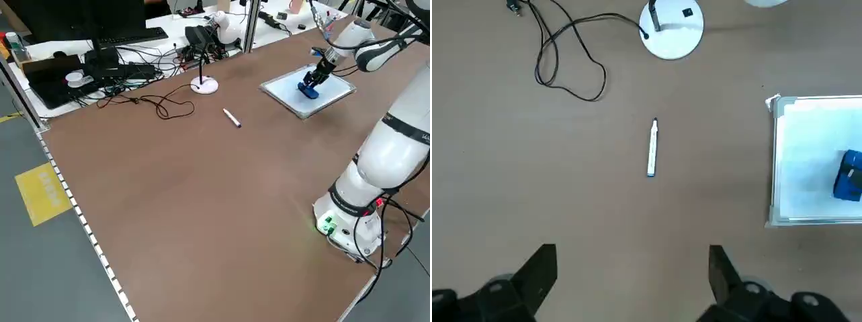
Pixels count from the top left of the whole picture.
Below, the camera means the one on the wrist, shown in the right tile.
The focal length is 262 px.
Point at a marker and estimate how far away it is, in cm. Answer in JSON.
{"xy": [652, 148], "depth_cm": 60.1}
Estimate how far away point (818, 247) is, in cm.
62.2
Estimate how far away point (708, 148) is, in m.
0.60
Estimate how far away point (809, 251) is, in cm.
62.4
